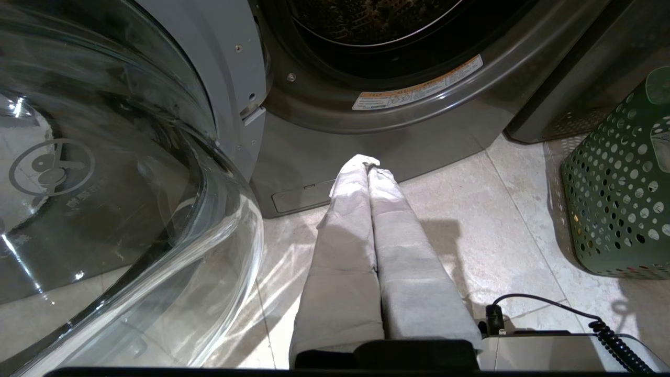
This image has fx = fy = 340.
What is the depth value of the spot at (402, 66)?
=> approx. 58.9 centimetres
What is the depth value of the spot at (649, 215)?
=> approx. 61.6 centimetres
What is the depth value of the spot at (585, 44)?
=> approx. 65.1 centimetres
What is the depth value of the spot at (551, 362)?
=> approx. 50.6 centimetres
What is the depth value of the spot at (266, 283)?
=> approx. 79.7 centimetres
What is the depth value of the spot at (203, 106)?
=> approx. 32.4 centimetres
